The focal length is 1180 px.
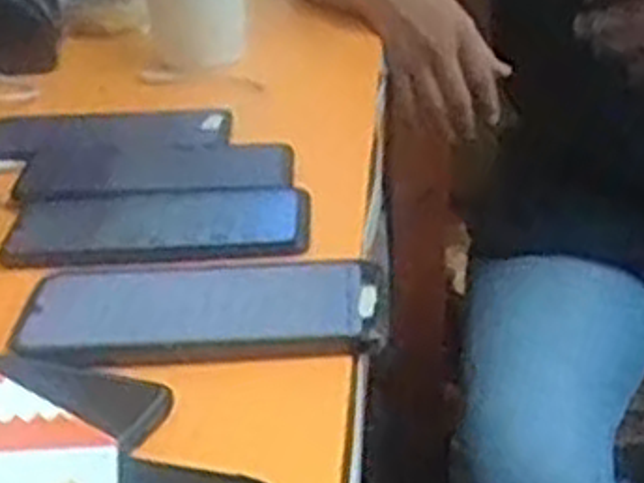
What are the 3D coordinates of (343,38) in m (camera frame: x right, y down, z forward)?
(0.018, -0.172, 1.008)

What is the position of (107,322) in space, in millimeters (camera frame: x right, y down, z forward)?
(-100, 38, 549)

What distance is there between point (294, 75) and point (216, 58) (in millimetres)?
83

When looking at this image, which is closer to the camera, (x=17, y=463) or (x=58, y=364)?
(x=17, y=463)

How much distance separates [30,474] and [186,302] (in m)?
0.255

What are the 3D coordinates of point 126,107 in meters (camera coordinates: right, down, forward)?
(-0.142, -0.097, 0.856)

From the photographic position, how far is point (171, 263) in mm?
610

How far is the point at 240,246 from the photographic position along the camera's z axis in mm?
620

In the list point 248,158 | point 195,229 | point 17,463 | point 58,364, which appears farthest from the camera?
point 248,158

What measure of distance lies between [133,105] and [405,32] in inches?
9.70

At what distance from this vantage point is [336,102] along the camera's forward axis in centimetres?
99.1

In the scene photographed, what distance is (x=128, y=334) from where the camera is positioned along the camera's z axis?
0.538 m

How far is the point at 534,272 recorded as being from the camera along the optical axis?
1.160 meters

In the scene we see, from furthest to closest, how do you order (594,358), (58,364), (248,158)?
1. (594,358)
2. (248,158)
3. (58,364)

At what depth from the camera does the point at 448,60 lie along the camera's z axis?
0.971 metres

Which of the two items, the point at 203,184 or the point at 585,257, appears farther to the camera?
the point at 585,257

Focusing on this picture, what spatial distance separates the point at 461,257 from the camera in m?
1.186

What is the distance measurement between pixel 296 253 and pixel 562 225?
629 mm

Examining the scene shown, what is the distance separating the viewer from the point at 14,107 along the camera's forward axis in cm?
85.6

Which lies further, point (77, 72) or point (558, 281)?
point (558, 281)

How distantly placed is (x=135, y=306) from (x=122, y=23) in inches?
22.54

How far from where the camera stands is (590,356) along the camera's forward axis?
3.766 ft
